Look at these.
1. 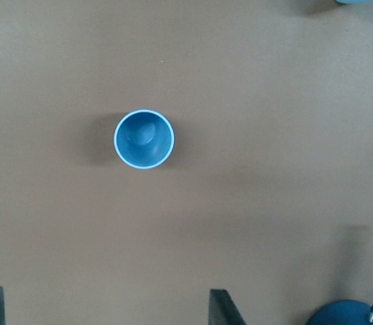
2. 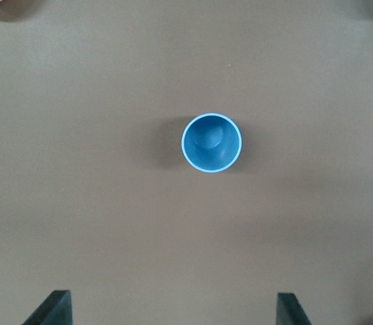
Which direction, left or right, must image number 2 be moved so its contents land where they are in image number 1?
left
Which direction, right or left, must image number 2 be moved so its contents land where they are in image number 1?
left
